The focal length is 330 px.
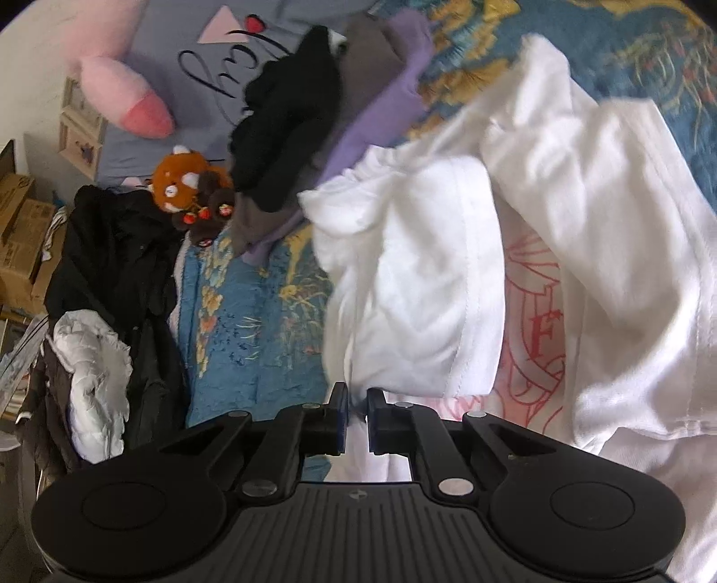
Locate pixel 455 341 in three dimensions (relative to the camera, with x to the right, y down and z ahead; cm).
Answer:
(4.1, 1.3, 13.8)

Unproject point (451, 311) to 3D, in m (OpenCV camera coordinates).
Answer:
(0.040, 0.000, 0.140)

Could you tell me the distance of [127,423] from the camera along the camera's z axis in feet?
2.05

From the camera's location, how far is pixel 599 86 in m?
0.13

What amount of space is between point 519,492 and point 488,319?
95 mm

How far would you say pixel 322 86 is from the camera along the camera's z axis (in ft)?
0.75

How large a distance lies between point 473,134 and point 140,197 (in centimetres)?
94.9

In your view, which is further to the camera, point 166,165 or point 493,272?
point 166,165

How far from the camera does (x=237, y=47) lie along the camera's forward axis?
1.500 feet

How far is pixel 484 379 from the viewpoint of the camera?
0.456ft

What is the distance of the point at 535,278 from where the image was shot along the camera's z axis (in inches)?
5.53

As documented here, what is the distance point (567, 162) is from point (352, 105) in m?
0.18

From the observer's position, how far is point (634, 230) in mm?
88

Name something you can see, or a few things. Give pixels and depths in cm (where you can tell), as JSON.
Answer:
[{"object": "quilt", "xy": [251, 341]}, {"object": "white t-shirt", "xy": [426, 292], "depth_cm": 14.3}, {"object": "plush red panda", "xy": [179, 189], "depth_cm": 59.4}]

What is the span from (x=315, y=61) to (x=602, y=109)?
9.60 inches

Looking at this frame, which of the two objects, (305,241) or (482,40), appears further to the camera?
(305,241)

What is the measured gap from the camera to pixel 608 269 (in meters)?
0.10

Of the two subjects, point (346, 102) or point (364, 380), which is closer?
point (364, 380)
